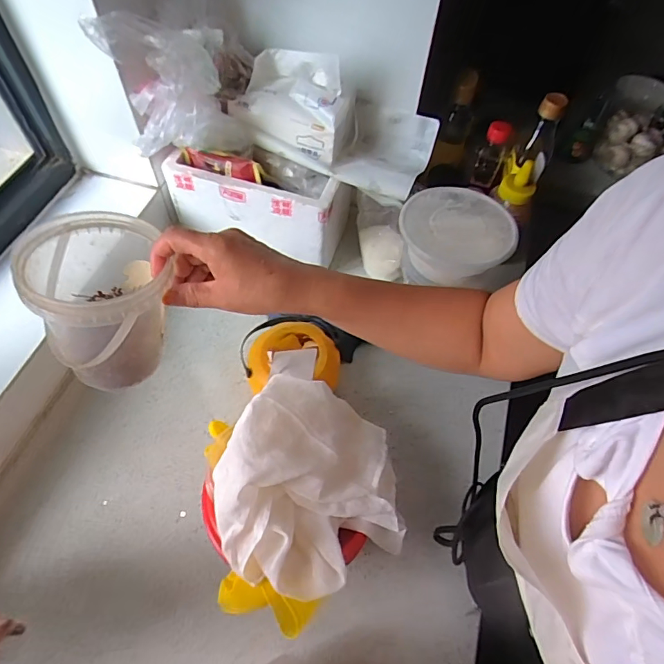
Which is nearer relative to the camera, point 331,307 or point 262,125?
point 331,307

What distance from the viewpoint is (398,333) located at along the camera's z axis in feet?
1.400

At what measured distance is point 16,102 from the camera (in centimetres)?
63.2

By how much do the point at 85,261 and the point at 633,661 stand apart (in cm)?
48.5

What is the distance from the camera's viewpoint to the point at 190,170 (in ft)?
2.219

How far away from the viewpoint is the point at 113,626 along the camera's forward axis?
1.724 ft

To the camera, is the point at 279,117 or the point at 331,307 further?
the point at 279,117

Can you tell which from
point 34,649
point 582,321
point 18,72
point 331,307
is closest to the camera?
point 582,321

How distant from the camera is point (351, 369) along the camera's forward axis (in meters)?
0.696

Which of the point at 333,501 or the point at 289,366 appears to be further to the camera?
the point at 289,366

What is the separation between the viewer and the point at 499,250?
566mm

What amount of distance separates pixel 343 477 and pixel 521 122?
107.2 cm

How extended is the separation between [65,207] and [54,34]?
240 millimetres

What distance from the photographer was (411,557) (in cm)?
56.1

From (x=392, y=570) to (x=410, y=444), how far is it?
0.160 meters

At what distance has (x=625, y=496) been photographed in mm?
245

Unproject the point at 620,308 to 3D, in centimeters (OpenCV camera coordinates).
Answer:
(16.2, -1.3, 26.0)

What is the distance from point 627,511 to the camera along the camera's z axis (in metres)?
0.246

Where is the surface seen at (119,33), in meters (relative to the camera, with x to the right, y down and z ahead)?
(-0.238, -0.335, 0.521)

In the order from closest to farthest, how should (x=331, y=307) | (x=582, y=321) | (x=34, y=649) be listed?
(x=582, y=321) → (x=331, y=307) → (x=34, y=649)

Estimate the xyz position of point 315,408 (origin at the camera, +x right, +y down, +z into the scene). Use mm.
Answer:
(-19, 84, 507)

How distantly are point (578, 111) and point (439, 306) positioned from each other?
0.705m

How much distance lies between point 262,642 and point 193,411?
29.5cm
